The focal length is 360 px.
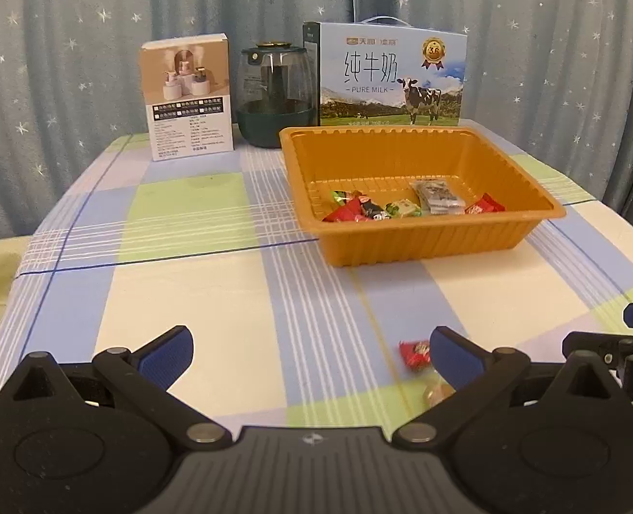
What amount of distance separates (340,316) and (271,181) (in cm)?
24.2

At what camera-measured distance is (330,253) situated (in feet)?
1.029

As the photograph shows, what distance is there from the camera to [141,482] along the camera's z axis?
4.4 centimetres

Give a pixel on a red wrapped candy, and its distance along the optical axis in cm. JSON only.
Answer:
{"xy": [415, 355], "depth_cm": 23.8}

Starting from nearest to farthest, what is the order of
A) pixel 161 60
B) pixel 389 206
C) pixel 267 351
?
pixel 267 351 < pixel 389 206 < pixel 161 60

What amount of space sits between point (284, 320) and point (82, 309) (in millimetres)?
184

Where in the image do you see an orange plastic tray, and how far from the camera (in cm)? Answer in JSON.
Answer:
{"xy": [423, 242], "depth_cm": 31.3}

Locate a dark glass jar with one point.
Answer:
[276,97]

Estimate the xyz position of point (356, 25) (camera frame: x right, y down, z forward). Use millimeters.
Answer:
(64, -356, 475)

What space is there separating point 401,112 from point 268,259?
15.66 inches

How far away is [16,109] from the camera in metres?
0.549

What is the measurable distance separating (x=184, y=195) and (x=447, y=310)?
1.092 feet

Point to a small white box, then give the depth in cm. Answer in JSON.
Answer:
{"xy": [188, 95], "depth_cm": 47.9}

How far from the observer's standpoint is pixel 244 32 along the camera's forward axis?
66.8 cm

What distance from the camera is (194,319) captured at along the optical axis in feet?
0.906

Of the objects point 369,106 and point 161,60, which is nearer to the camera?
point 161,60

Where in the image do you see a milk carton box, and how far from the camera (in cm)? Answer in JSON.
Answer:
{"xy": [389, 75], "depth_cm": 53.5}

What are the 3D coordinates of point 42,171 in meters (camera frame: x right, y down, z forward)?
(-0.653, -0.197, 0.663)

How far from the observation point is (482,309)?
288mm

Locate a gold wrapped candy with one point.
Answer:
[438,393]

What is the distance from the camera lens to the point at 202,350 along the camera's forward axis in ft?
0.826

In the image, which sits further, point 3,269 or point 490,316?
point 3,269

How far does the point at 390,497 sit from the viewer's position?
4.6 centimetres
